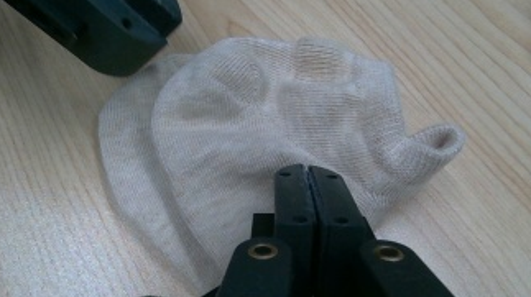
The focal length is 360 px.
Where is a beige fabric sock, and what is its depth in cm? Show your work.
Position in the image: (250, 107)
Edge pixels: (117, 200), (397, 91)
Size in the image = √((397 − 117)² + (200 − 91)²) = 300 px
Physical size ≈ 9.0 cm
Distance from the camera = focal length × physical size ÷ size in the image = 360 × 9.0 ÷ 300 = 10.8 cm
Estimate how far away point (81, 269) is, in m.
0.104
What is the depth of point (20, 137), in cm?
12.1
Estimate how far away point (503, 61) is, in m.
0.158
